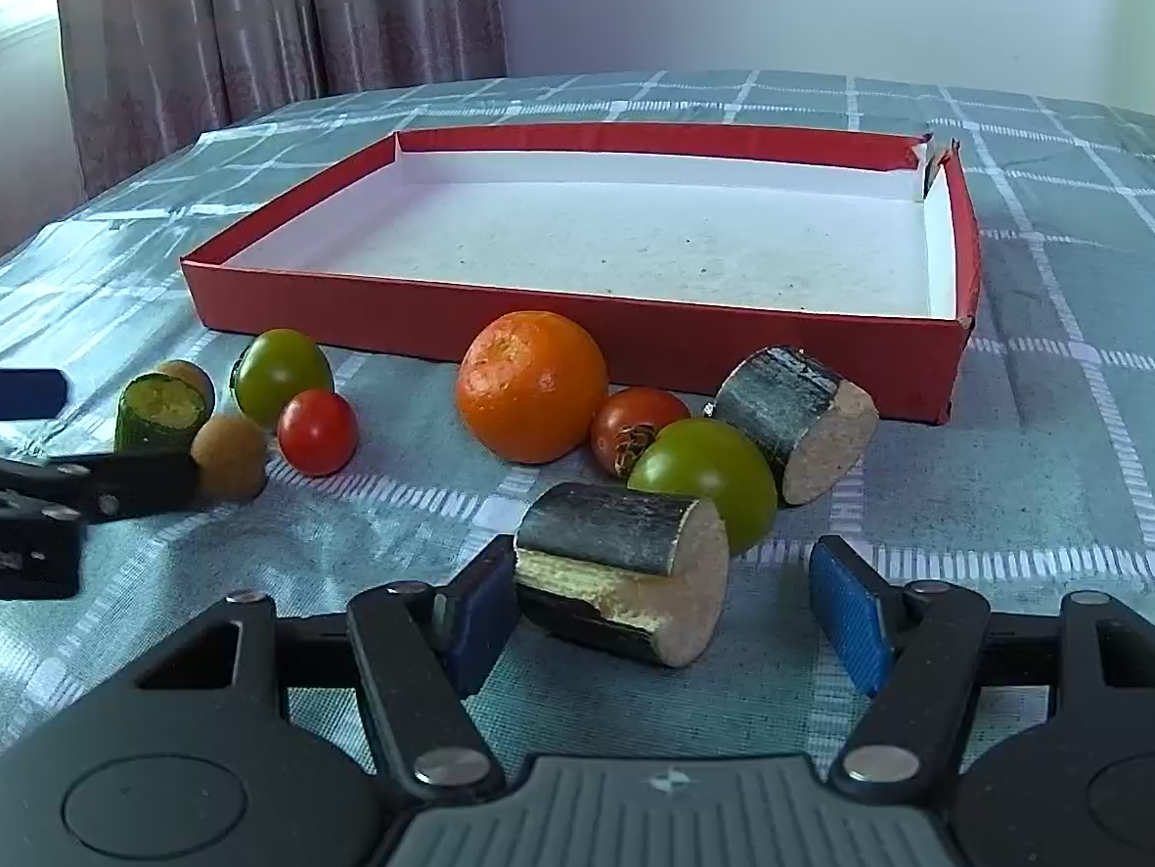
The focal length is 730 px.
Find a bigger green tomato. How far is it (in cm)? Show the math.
Location: (694, 459)
Endpoints: (655, 439), (773, 518)
Size in the image = √((773 − 655)² + (518 − 439)²) = 142 px
True size ≈ 3.2 cm
Depth = focal length × true size / size in the image = 730 × 3.2 / 142 = 16.5 cm
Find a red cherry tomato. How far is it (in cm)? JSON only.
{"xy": [320, 433], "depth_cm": 19.6}
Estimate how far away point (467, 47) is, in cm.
132.3
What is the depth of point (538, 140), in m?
0.394
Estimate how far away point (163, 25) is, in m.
0.778
